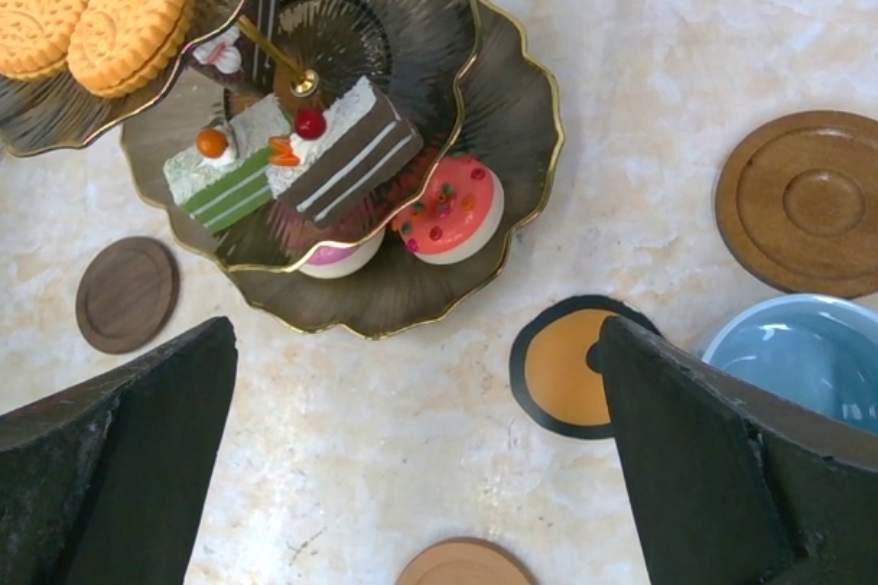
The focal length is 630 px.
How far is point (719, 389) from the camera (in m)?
0.098
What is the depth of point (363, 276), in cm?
39.7
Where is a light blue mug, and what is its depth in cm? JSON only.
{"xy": [809, 345], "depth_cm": 32.0}
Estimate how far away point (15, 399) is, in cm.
47.4
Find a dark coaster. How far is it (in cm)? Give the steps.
Pixel: (553, 364)
Opposite edges: (544, 428), (606, 297)
Size in pixels = sqrt((606 - 544)**2 + (428 - 297)**2) = 145 px
True size ~ 8.4 cm
Depth = focal length * true size / size in pixels = 630 * 8.4 / 145 = 36.5 cm
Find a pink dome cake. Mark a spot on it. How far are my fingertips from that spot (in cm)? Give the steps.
Where the fingertips would meet: at (416, 329), depth ~ 14.9 cm
Pink dome cake: at (448, 223), depth ~ 36.2 cm
Forward = object depth - fingertip depth = 36.2 - 14.9 = 21.3 cm
Right of the fingertips ~ 1.2 cm
Down from the fingertips ~ -3.2 cm
Distance = sqrt(forward**2 + right**2 + down**2) = sqrt(21.3**2 + 1.2**2 + (-3.2)**2) = 21.6 cm
